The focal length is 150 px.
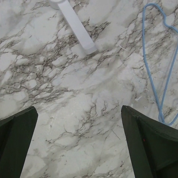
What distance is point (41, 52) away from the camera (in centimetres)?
37.9

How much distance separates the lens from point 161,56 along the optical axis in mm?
362

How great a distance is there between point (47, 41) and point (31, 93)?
14.2 centimetres

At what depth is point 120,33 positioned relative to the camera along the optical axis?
1.234 ft

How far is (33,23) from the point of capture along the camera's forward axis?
1.285 feet

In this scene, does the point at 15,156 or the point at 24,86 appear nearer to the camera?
the point at 15,156

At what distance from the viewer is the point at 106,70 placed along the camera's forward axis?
0.36 meters

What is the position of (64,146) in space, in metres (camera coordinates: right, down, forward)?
(-0.058, 0.137, 0.342)

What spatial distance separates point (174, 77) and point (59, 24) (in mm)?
324

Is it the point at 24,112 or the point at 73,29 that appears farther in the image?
the point at 73,29

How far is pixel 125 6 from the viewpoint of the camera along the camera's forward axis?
386 mm

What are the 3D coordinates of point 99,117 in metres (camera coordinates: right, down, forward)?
(0.025, 0.068, 0.349)

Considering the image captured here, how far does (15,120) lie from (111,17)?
0.37 meters

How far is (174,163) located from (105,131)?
0.29 meters

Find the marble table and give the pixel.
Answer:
[32, 66]

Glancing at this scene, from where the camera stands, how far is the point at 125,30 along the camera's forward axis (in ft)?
1.24

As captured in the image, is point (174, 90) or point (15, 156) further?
point (174, 90)

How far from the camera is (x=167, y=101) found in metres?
0.35
